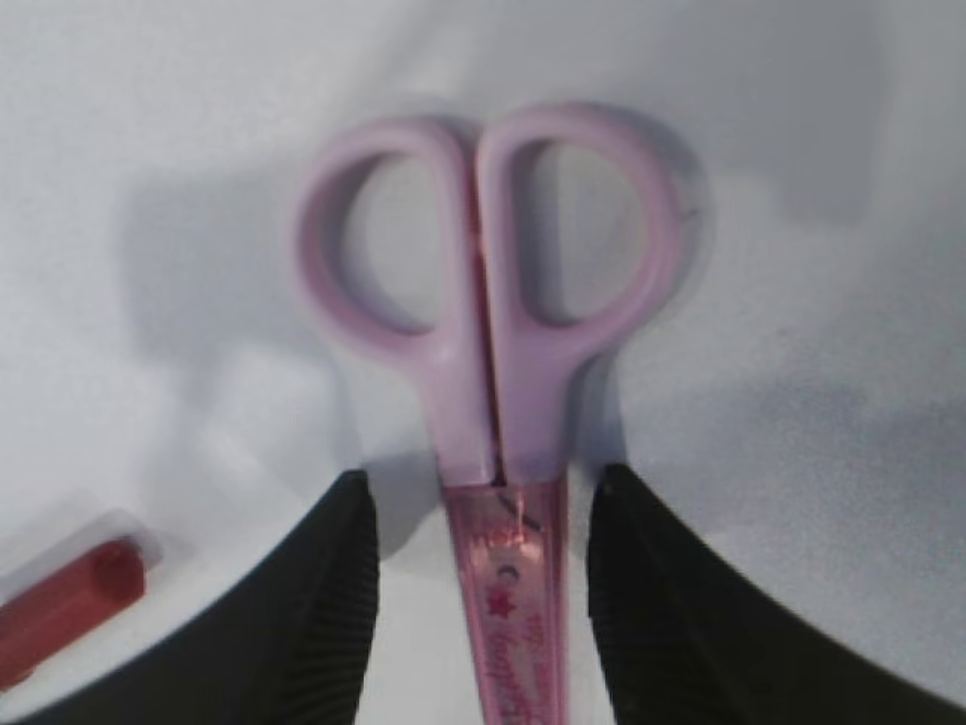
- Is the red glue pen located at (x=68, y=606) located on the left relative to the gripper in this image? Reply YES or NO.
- YES
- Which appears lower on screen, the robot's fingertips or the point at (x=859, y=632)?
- the point at (x=859, y=632)
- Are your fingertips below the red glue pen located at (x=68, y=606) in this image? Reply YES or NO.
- NO
